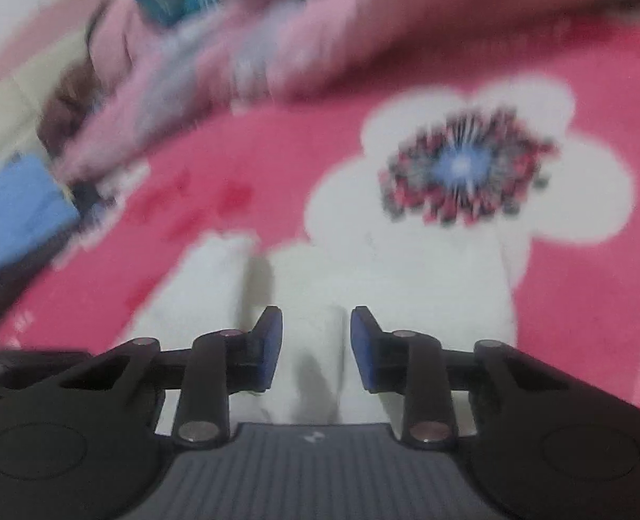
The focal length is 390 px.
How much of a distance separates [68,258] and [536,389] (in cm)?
64.6

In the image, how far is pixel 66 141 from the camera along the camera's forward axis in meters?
0.916

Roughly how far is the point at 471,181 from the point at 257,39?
0.470m

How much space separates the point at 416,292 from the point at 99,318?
1.097 feet

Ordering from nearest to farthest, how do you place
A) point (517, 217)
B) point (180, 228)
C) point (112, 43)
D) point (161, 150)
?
point (517, 217) → point (180, 228) → point (161, 150) → point (112, 43)

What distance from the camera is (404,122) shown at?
34.3 centimetres

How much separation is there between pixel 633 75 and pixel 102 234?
27.00 inches

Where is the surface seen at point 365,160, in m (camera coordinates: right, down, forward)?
(0.040, -0.086, 0.335)

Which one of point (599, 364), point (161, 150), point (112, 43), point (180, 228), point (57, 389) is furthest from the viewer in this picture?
point (112, 43)

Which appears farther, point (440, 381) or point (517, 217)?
point (517, 217)

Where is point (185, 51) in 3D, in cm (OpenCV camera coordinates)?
(-26.2, -40.2, 65.9)

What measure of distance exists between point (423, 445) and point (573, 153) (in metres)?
0.245

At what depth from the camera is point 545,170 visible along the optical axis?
8.82 inches

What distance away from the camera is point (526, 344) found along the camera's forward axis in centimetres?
16.0

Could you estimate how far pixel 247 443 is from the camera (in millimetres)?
57

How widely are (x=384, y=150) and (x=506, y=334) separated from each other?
0.222 m

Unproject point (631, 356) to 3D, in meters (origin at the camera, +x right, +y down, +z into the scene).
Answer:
(0.134, 0.045, 0.128)

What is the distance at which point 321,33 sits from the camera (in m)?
0.377

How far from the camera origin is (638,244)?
15.8 cm

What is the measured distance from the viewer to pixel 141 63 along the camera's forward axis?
2.489 feet

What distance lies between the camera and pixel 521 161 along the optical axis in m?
0.240

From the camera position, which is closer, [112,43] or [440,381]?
[440,381]

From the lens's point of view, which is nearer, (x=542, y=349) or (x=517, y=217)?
(x=542, y=349)
